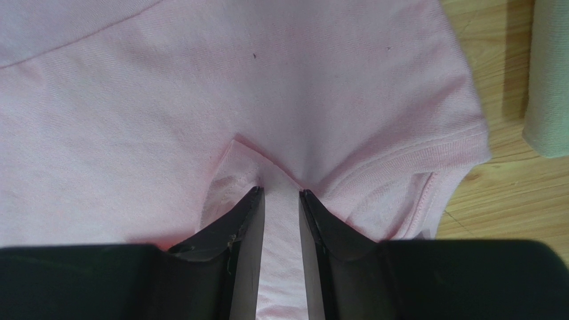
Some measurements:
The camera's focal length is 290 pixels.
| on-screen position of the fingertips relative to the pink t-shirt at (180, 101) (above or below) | below |
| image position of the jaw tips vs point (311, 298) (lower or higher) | higher |
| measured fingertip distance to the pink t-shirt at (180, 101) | 6.5 cm |
